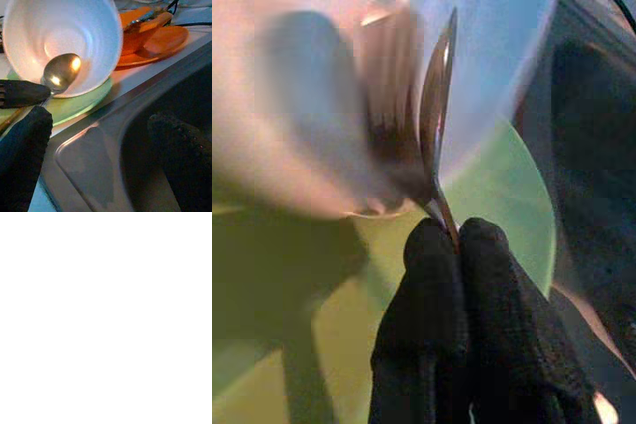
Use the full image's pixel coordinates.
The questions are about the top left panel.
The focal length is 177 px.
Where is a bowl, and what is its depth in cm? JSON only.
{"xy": [80, 35], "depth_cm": 27.4}
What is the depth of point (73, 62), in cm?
23.7
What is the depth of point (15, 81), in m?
0.188
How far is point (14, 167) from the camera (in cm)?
6.1
